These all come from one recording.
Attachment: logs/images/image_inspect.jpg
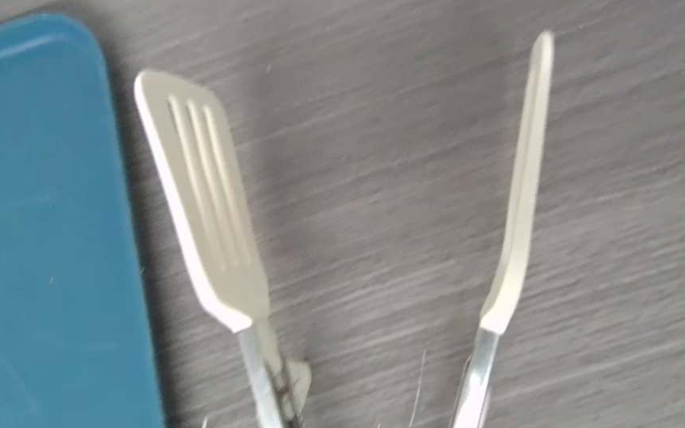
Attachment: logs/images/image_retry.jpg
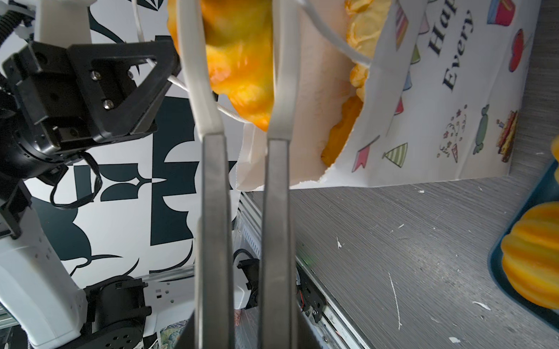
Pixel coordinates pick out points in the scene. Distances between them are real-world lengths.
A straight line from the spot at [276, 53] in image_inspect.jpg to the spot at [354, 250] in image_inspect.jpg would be 9.7 cm long.
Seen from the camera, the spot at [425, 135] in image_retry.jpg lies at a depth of 17.6 cm.
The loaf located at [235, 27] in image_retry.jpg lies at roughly 8.5 cm from the camera.
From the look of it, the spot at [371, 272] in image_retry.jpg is 42.9 cm from the camera.
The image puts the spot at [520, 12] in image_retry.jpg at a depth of 20.0 cm.
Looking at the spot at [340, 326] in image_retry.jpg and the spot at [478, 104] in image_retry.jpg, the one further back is the spot at [340, 326] in image_retry.jpg.
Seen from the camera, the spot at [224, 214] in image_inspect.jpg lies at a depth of 20.4 cm.
